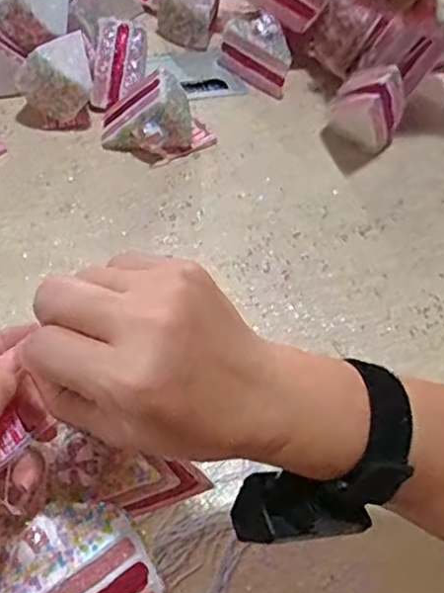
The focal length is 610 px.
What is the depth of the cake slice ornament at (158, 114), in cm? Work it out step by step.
Edge pixels: (103, 147), (186, 93)
True span ≈ 9.7 cm
Span in pixels = √((186 − 103)² + (147 − 93)²) = 99 px
Distance = focal length × true span / span in pixels = 610 × 9.7 / 99 = 59.8 cm
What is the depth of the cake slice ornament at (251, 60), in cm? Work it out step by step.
Edge pixels: (263, 11), (263, 92)
True span ≈ 8.9 cm
Span in pixels = 92 − 11 = 81 px
Distance = focal length × true span / span in pixels = 610 × 8.9 / 81 = 67.0 cm
